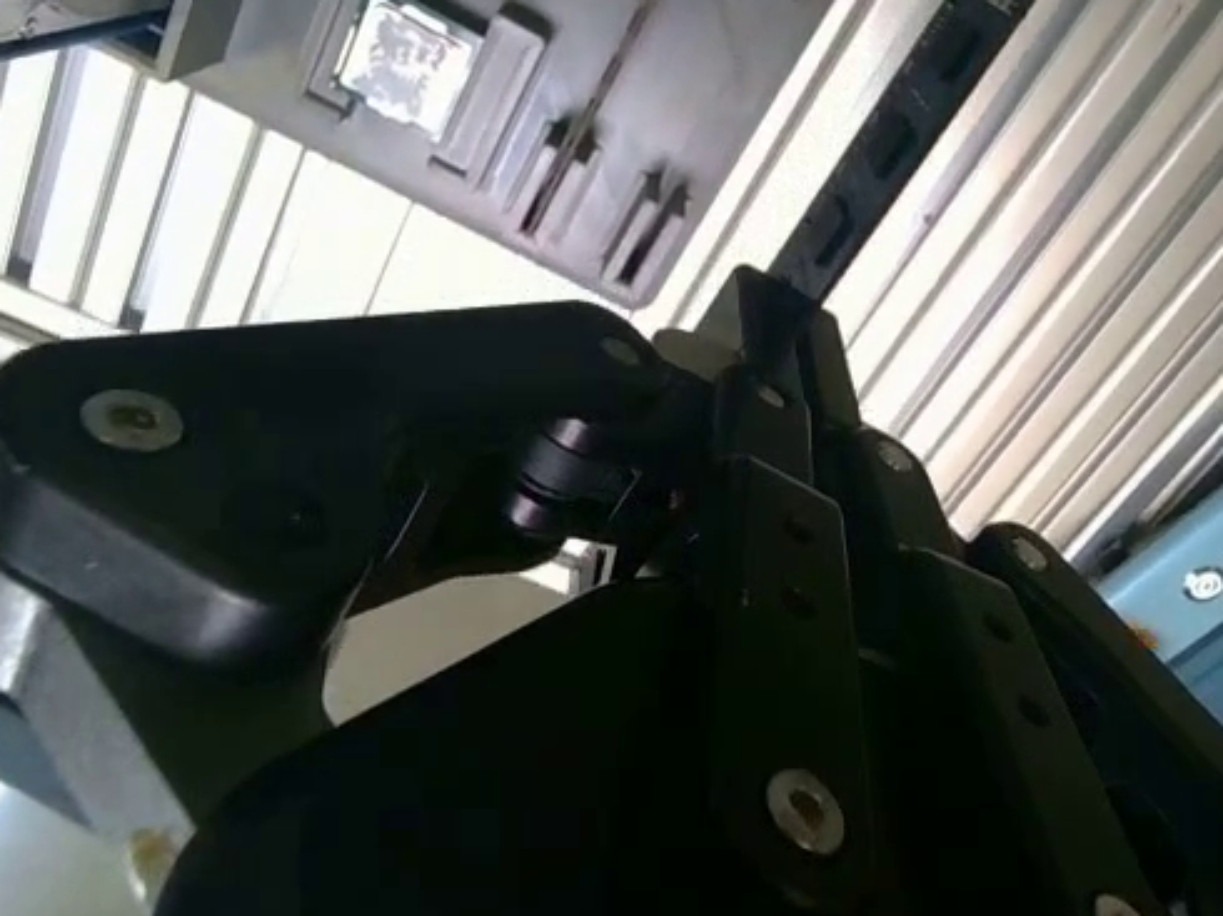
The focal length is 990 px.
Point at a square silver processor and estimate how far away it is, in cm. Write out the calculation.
Position in the image: (408, 58)
Edges: (350, 36), (463, 90)
Span in pixels = √((463 − 350)² + (90 − 36)²) = 125 px
True span ≈ 3.7 cm
Depth = focal length × true span ÷ span in pixels = 990 × 3.7 ÷ 125 = 29.3 cm
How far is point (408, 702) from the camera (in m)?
0.068
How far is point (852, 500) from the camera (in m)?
0.116
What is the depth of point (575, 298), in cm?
36.3
